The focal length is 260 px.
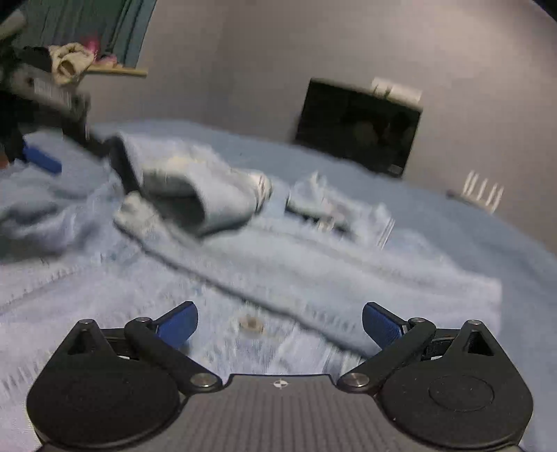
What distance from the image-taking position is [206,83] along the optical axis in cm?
193.3

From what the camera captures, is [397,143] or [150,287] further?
[397,143]

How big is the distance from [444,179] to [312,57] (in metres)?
1.270

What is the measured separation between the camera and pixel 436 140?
137.5 centimetres

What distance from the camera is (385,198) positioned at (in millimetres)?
648

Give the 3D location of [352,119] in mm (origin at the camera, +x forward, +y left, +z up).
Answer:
(1446, -448, 763)

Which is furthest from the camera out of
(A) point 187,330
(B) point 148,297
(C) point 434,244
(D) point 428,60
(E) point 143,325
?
(D) point 428,60

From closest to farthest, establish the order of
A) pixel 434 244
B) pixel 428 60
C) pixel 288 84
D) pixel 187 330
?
pixel 187 330 < pixel 434 244 < pixel 428 60 < pixel 288 84

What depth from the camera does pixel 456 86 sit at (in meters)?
1.183

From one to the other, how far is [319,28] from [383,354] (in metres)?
2.139

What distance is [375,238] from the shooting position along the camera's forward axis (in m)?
0.405

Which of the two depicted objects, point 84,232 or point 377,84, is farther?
point 377,84

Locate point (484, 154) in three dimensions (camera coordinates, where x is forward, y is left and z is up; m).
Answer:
(1.238, -1.336, 0.575)

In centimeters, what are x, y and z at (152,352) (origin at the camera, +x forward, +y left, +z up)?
(6.6, 3.9, -3.3)

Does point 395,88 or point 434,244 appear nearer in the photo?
point 434,244

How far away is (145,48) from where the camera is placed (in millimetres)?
1310

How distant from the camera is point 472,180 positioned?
52.31 inches

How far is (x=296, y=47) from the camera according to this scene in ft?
5.096

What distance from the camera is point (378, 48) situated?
132.6 cm

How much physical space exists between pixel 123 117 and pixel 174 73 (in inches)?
21.71

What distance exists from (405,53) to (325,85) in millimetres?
650

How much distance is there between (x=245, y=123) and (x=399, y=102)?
119.2cm

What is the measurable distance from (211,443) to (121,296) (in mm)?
203
